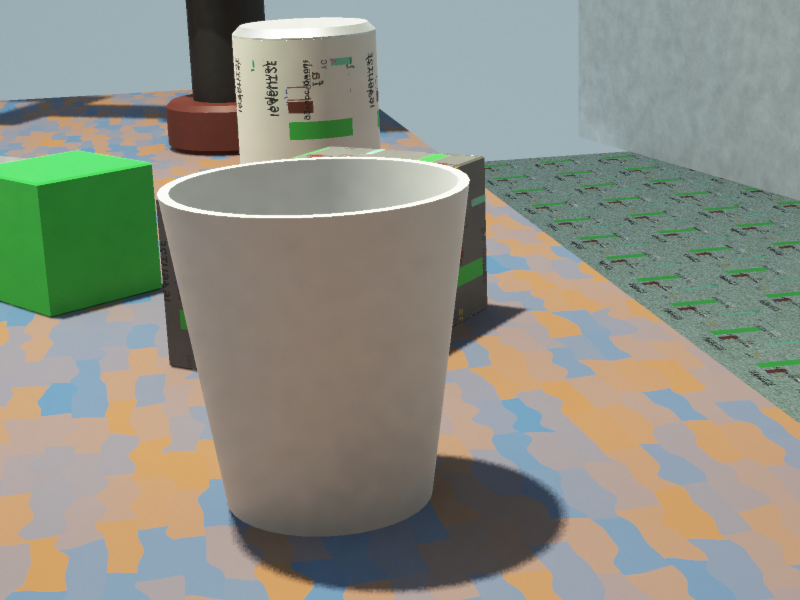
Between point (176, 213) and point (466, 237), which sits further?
point (466, 237)

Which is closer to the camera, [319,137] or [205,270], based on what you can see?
[205,270]

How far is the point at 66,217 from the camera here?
619mm

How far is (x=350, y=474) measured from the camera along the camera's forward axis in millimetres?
392

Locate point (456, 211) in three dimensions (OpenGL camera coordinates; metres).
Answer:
(0.015, 0.024, -0.387)

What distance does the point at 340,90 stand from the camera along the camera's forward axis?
2.347 ft

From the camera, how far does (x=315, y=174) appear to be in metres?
0.442

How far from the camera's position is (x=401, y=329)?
38.2 centimetres

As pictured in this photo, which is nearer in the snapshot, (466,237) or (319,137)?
(466,237)

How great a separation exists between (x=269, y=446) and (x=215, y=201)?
0.081 m

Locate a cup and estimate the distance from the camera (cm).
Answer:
[320, 331], 37.3 cm

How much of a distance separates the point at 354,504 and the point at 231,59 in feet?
2.168

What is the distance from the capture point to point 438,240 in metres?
0.382

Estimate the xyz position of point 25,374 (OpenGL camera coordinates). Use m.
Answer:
(-0.143, -0.029, -0.548)

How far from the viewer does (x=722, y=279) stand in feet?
11.722

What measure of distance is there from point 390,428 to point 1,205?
30.5 cm

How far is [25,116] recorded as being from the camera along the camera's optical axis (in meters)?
1.239

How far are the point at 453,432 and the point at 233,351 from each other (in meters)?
0.113
